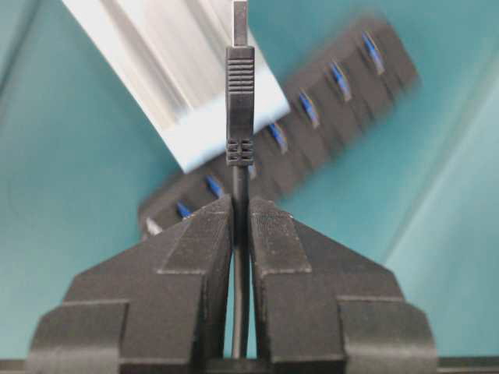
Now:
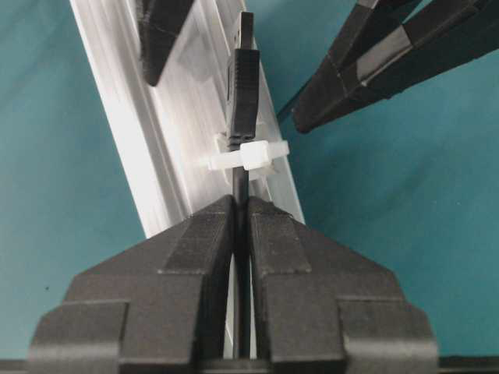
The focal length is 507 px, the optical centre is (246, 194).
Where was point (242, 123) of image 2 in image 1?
moved
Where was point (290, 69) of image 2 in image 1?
out of view
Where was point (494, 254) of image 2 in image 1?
out of view
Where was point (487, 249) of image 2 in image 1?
out of view
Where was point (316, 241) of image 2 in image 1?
on the gripper
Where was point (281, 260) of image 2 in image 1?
on the gripper
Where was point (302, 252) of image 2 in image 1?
on the gripper
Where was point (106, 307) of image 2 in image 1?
on the gripper
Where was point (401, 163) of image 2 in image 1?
out of view
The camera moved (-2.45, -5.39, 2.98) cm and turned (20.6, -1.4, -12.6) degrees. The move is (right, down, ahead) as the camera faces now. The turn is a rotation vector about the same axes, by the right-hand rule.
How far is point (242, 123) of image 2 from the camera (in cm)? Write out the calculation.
Same point in image 1: it moved, so can't triangulate
Estimated depth ≈ 15.4 cm
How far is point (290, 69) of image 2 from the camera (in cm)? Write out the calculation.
Same point in image 1: out of view, so can't triangulate
Estimated depth ≈ 21.6 cm
